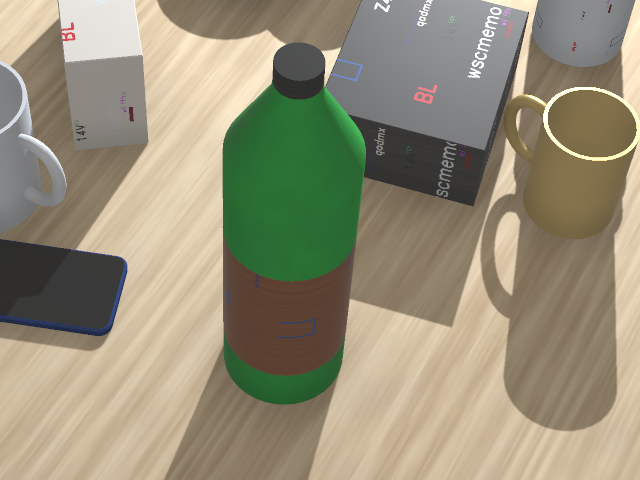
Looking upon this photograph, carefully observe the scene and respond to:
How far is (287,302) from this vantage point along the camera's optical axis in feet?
3.172

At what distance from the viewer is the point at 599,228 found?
3.851ft

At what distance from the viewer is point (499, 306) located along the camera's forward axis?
113.3 centimetres

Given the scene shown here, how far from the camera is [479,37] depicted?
3.952 feet

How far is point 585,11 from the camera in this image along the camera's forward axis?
1227 millimetres

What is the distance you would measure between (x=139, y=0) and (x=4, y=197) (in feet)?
0.885

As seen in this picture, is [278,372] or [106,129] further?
[106,129]

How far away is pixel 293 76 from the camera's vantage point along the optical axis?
0.842m

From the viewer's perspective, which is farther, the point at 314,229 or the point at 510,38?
the point at 510,38

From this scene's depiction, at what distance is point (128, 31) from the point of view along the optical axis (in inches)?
45.00

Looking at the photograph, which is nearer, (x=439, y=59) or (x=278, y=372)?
(x=278, y=372)

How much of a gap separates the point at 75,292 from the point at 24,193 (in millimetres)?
90

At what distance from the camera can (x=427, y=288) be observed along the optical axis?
1.139m

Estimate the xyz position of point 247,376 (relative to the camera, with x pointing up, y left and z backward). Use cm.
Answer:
(-9.7, 5.1, -105.7)

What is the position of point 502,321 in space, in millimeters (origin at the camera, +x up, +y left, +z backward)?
(-62, -138, -1125)

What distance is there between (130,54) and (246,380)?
266 millimetres

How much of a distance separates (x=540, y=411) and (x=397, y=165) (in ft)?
0.754
